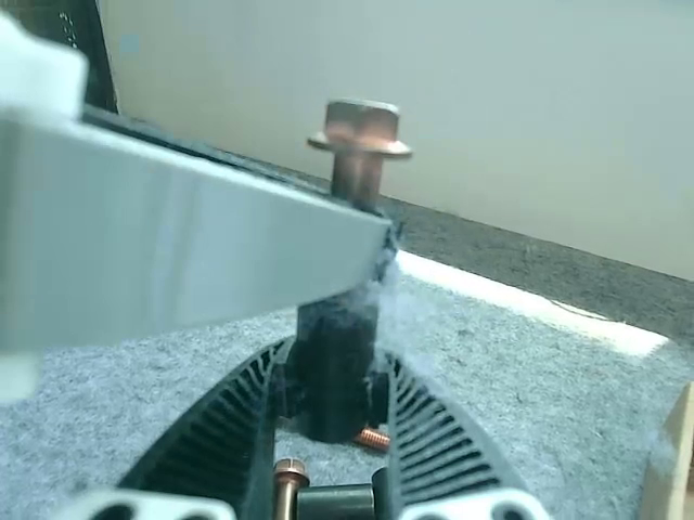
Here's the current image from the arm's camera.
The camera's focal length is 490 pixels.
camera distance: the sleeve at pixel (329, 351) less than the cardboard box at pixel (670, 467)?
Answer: yes
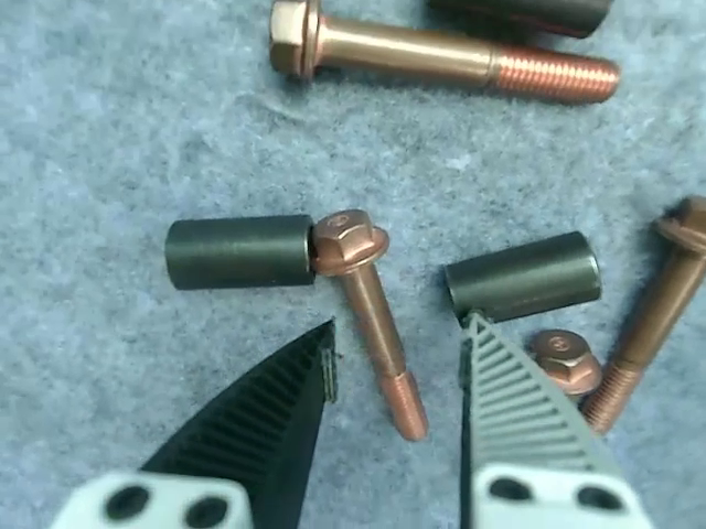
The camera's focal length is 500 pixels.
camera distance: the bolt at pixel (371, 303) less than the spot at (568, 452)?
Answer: no
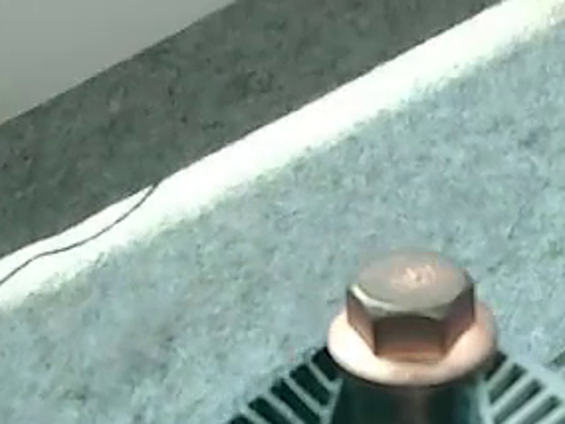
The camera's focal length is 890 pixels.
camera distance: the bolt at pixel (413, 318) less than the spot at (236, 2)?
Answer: yes
